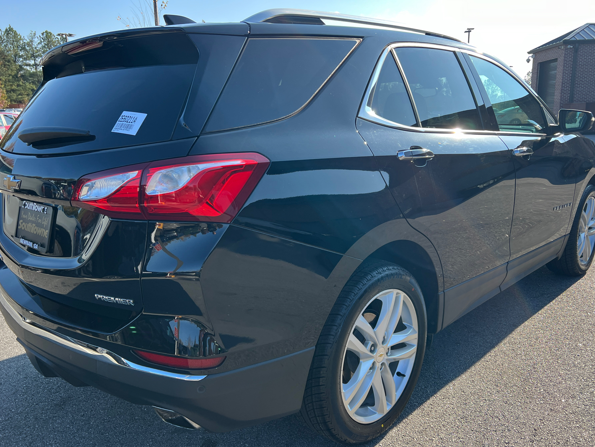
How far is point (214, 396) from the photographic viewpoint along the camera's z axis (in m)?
1.59

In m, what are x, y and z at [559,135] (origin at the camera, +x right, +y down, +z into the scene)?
(1.90, -0.64, 3.54)

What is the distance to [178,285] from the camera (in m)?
1.50

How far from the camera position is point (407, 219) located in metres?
2.16

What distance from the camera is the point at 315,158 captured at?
70.6 inches

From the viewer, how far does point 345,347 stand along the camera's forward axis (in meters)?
1.96

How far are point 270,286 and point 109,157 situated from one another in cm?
69

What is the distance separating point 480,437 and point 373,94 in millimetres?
1652

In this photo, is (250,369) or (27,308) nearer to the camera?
(250,369)

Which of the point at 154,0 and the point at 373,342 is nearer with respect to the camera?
the point at 373,342

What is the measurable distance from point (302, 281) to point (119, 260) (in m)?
0.63

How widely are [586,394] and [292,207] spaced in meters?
2.03

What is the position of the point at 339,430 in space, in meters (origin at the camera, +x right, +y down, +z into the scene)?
(0.18, 0.87, 2.02)

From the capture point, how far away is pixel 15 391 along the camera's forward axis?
2614 millimetres

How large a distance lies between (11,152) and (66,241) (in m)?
0.65

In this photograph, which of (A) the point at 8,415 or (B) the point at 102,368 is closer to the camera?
(B) the point at 102,368

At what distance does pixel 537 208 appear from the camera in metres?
3.24

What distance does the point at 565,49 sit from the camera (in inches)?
1104

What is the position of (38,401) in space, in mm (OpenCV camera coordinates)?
(-1376, 947, 2521)

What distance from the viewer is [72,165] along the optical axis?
5.53 ft

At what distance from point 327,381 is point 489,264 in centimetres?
143

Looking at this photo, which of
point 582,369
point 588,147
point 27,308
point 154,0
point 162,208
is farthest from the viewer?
point 154,0

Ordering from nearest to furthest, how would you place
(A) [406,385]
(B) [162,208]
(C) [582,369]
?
(B) [162,208], (A) [406,385], (C) [582,369]
